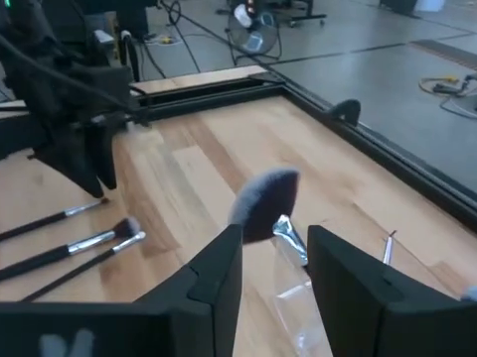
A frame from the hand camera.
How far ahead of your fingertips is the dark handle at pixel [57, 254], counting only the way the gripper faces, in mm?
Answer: 182 millimetres
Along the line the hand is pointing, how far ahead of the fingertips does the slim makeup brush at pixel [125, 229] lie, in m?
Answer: 0.22 metres
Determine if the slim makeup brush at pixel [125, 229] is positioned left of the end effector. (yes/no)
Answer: Yes
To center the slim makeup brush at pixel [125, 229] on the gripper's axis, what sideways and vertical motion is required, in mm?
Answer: 143 millimetres left, then 123 millimetres down
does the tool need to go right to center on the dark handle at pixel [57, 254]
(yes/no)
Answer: No
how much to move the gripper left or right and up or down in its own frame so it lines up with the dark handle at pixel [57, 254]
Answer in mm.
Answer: 200 millimetres left, then 130 millimetres down
